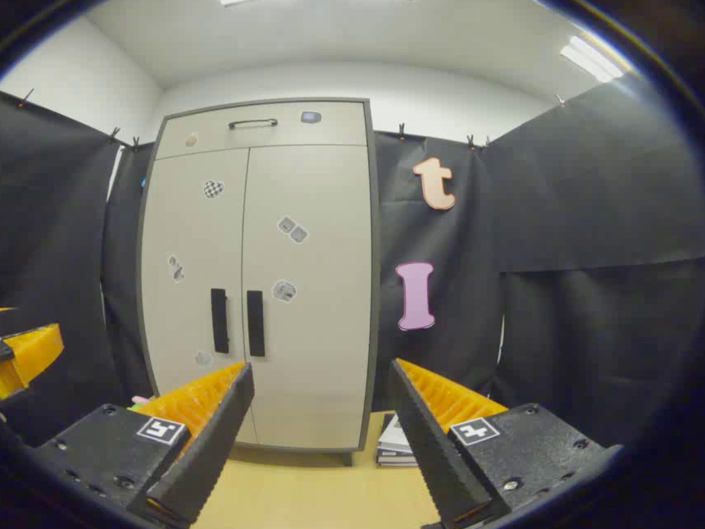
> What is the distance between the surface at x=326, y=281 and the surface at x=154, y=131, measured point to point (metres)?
approximately 1.571 m
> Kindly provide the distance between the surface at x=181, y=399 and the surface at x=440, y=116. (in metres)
approximately 1.636 m
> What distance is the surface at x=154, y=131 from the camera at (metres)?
approximately 1.050 m
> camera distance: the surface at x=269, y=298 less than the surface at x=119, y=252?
yep
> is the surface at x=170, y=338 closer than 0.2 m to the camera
nope
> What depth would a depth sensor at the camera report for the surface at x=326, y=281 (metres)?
approximately 0.500 m
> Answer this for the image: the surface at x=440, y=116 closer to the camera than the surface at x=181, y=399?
nope
